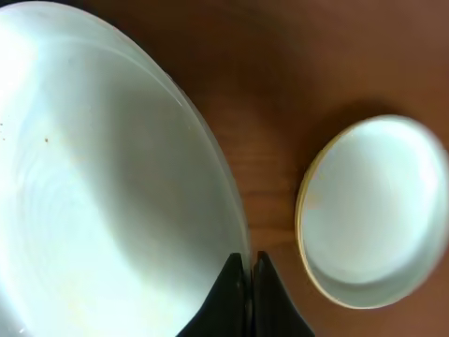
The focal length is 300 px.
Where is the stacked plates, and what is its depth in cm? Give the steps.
Pixel: (374, 225)
Edge pixels: (376, 116), (376, 308)
Span in pixels = 308 - 116 = 192 px
Actual span ≈ 19.2 cm
Distance = focal length × actual span / span in pixels = 300 × 19.2 / 192 = 30.0 cm
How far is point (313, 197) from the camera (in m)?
0.282
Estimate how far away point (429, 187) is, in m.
0.333
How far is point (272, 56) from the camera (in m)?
0.265
